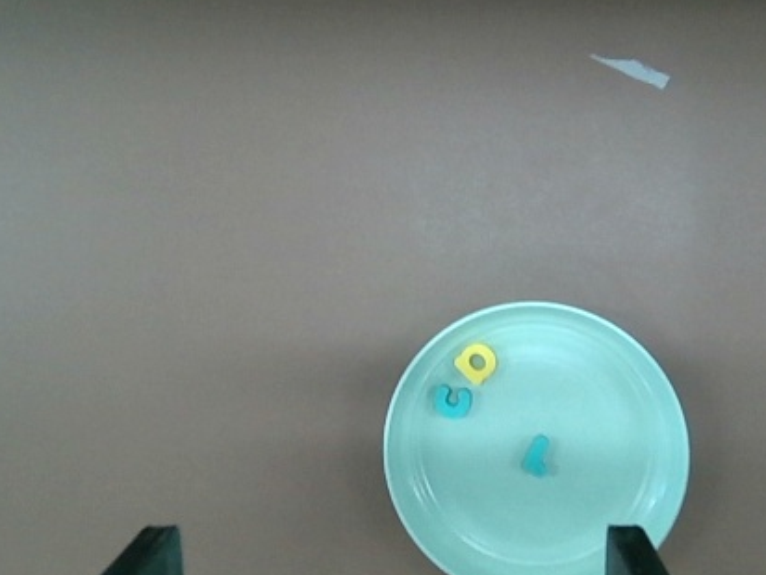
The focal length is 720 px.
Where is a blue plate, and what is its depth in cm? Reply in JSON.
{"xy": [536, 429], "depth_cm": 48.9}
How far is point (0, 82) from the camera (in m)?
0.543
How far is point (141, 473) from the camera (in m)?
0.528
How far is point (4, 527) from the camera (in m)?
0.541
